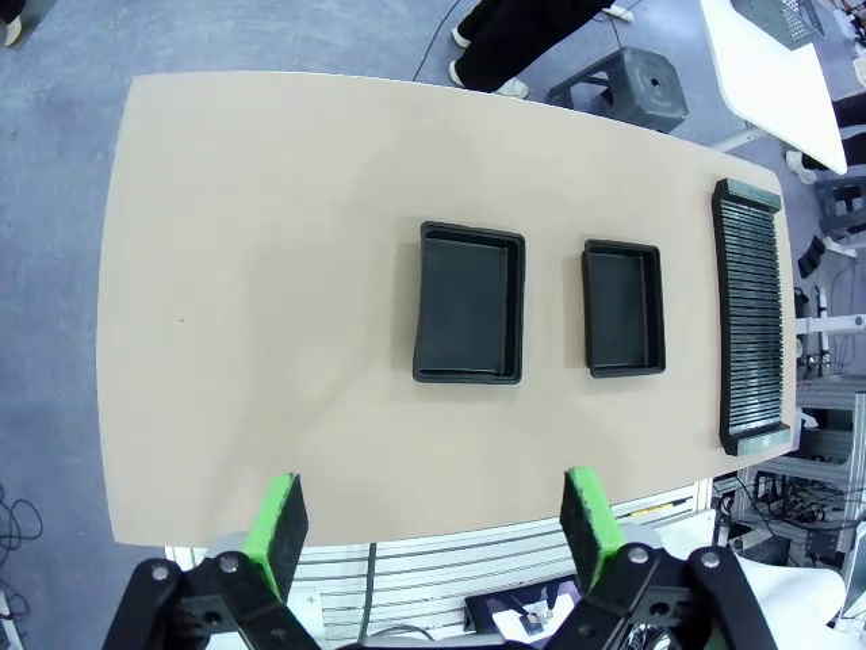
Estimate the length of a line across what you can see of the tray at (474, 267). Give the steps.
Real size ~ 12.9 cm
Opposite edges: (420, 302), (523, 305)
Apparent size = sqrt((523 - 420)**2 + (305 - 302)**2) = 103 px
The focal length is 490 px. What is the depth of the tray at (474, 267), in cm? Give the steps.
Distance from the camera = focal length * real size / apparent size = 490 * 12.9 / 103 = 61.4 cm
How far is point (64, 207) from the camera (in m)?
1.168
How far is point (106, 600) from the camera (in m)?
1.147
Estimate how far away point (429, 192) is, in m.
0.603
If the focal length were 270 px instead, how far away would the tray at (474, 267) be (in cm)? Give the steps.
Distance from the camera = focal length * real size / apparent size = 270 * 12.9 / 103 = 33.8 cm
